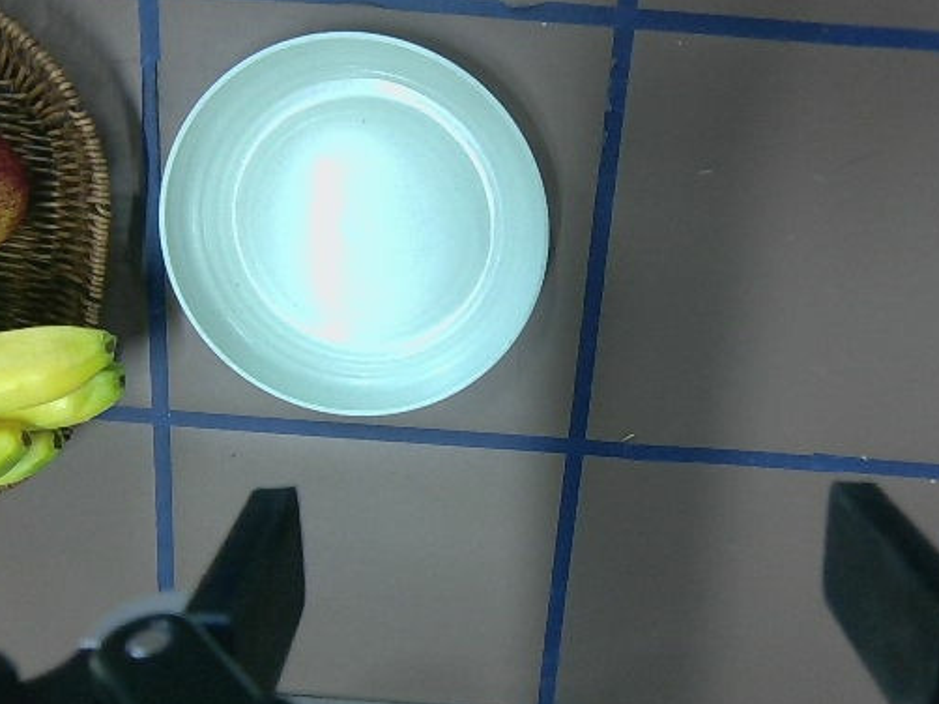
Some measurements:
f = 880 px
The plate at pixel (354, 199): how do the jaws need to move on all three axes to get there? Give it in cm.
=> left: 9.4 cm; up: 2.3 cm; forward: 30.6 cm
